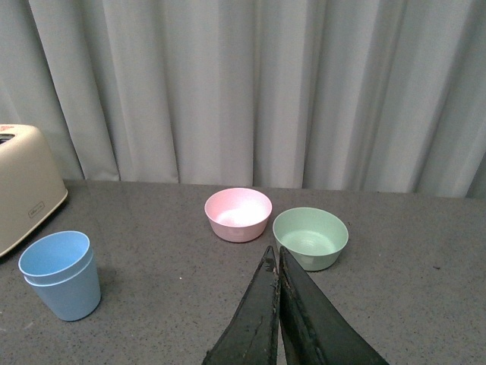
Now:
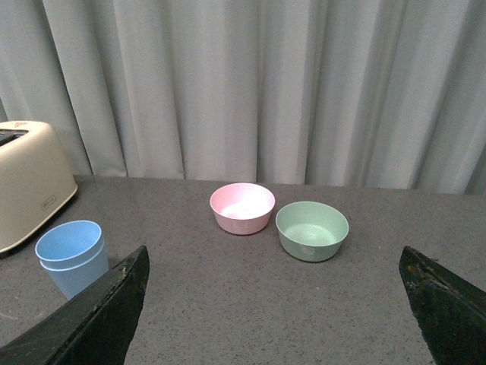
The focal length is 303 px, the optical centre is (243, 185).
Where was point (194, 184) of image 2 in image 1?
[189, 188]
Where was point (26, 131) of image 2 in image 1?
[13, 136]
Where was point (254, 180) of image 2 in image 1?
[250, 184]
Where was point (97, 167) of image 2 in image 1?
[88, 171]
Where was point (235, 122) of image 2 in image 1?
[230, 125]
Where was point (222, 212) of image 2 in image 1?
[217, 219]
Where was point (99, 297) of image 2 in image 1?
on the gripper
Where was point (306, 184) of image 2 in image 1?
[304, 188]
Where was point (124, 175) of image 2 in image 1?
[116, 179]
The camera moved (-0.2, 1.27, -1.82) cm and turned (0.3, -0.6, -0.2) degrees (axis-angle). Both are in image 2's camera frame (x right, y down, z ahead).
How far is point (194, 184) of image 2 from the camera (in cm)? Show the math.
Match in image 1: (189, 188)
Lens distortion: small
Corrected for the turn = (189, 188) rotated by (-0.3, 0.6, 0.2) degrees = (192, 189)
Shift in y = 189 - 184 = 5 px, too small to triangulate
Estimated depth ≈ 70.5 cm
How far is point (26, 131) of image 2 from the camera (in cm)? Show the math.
Match in image 1: (13, 136)
Lens distortion: small
Corrected for the turn = (13, 136) rotated by (-0.3, 0.6, 0.2) degrees = (18, 137)
Shift in x = 18 - 26 = -8 px, too small to triangulate
Estimated depth ≈ 55.0 cm
